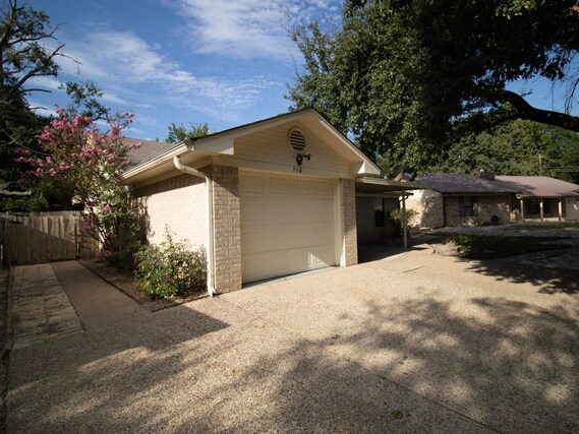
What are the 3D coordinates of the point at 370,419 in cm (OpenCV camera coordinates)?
(66, 163, 240)

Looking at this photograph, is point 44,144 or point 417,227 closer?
point 44,144

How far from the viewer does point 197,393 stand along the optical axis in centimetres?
286

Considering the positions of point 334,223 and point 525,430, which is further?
point 334,223

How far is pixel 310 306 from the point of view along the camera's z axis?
5239 mm

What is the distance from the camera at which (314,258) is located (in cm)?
816

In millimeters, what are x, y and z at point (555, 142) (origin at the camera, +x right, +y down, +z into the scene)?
(40481, -11322, 44190)

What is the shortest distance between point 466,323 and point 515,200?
27.9 meters

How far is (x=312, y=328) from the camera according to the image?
428 centimetres

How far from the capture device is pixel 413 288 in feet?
20.2

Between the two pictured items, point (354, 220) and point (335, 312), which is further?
point (354, 220)

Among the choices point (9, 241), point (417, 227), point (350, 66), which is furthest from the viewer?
point (417, 227)

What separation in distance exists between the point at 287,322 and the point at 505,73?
6.65 meters

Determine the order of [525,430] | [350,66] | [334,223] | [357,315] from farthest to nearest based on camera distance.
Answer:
[350,66] > [334,223] > [357,315] > [525,430]

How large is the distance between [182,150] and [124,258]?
497cm

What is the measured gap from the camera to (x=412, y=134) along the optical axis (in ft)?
31.6

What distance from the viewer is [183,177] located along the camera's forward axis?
6.93 meters

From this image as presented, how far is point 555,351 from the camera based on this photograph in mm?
3296

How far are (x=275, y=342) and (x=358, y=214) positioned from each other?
12.3 meters

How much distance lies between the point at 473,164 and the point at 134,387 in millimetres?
43688

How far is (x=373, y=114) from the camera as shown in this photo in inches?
479

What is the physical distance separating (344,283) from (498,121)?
528cm

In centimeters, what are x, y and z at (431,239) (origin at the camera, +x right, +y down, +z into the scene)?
(750, 118, 1553)
